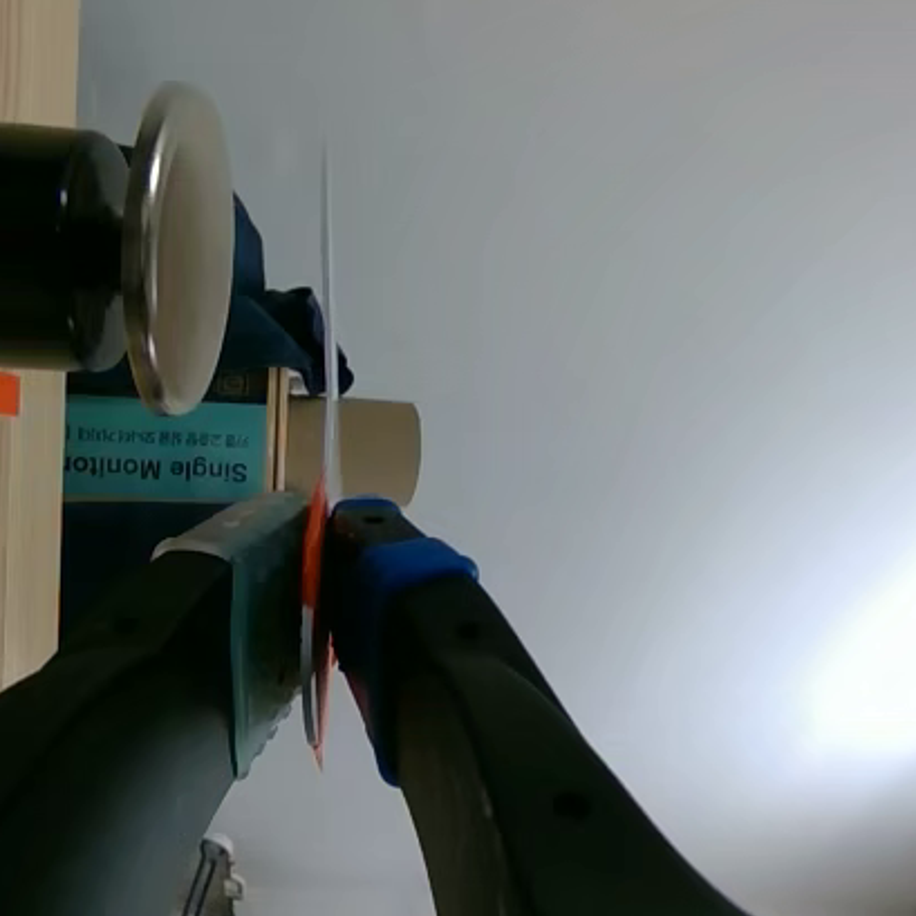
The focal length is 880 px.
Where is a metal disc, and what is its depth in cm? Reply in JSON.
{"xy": [180, 247], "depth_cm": 12.6}
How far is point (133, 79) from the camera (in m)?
0.946
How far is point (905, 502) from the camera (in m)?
1.295
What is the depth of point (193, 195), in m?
0.132
